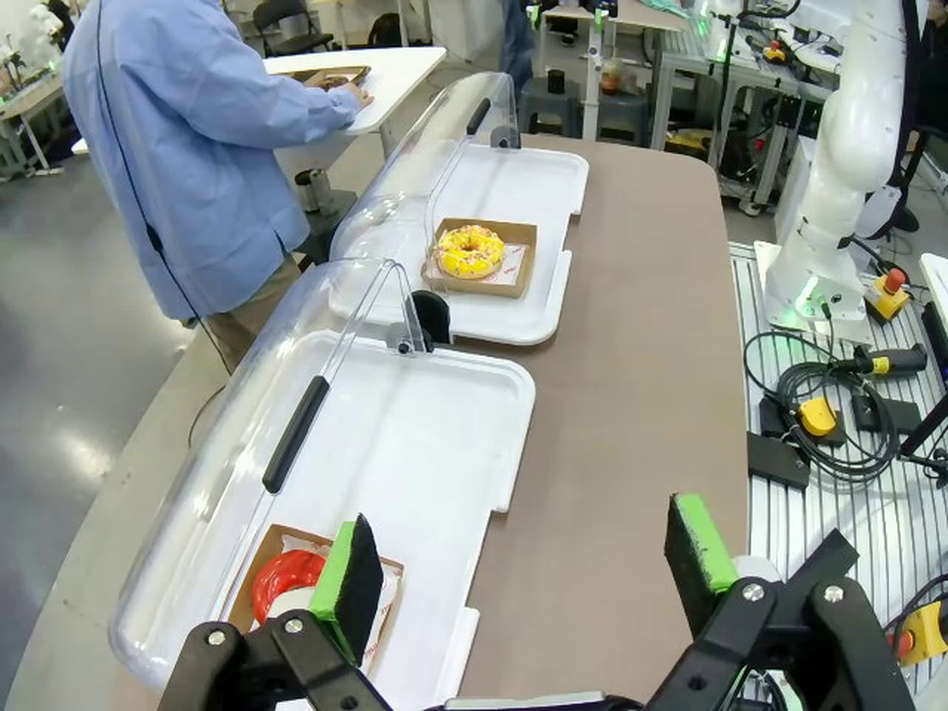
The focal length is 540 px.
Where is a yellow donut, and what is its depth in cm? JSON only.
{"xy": [468, 251], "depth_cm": 72.6}
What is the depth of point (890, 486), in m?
0.637
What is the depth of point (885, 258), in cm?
201.5
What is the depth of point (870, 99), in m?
0.550
